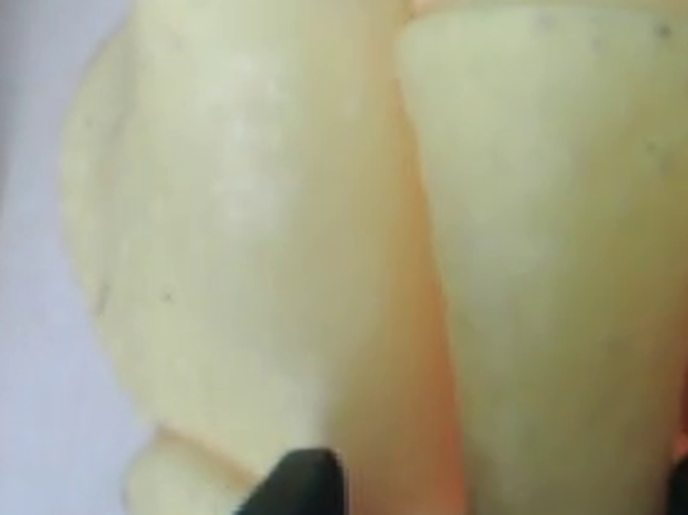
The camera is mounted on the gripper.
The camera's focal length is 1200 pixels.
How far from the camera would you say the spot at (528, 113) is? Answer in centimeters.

9.6 centimetres

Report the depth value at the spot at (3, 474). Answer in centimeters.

24.4 centimetres

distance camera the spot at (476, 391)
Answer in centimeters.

10.4 centimetres

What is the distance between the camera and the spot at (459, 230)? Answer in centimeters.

10.3 centimetres

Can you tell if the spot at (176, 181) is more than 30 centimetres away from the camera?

no

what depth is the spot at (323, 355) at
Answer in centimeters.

12.0 centimetres

